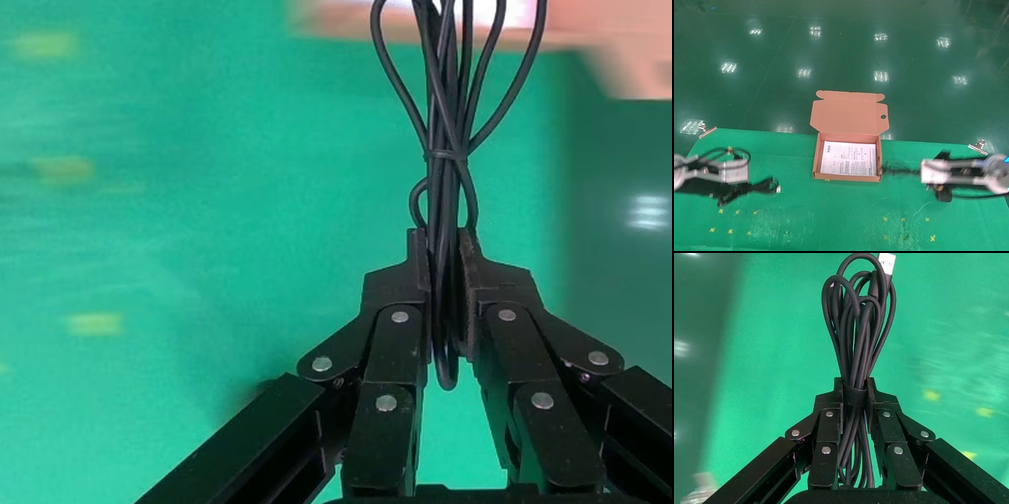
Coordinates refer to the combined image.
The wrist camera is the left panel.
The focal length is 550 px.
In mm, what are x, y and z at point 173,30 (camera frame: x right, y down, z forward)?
(-68, -94, 240)

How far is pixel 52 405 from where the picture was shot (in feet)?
0.83

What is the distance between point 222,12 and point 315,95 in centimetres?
5.4

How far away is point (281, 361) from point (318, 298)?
3.6cm

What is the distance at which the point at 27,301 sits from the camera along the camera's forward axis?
9.58 inches

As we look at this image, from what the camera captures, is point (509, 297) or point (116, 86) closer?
point (509, 297)

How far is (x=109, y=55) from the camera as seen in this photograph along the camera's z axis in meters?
0.23

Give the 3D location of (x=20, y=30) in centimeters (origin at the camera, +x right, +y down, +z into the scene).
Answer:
(-12.1, -8.6, 22.6)

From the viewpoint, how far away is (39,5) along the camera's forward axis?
22.6 cm

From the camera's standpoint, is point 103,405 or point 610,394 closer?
point 610,394

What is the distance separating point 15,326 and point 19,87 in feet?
0.32

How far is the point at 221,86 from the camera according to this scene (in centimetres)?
25.0

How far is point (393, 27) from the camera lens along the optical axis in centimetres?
26.4

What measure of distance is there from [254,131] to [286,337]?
0.10 m

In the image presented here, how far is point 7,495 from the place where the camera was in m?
0.25

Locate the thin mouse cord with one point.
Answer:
(444, 85)

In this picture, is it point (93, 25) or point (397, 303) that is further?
point (93, 25)

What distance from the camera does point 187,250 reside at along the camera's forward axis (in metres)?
0.26
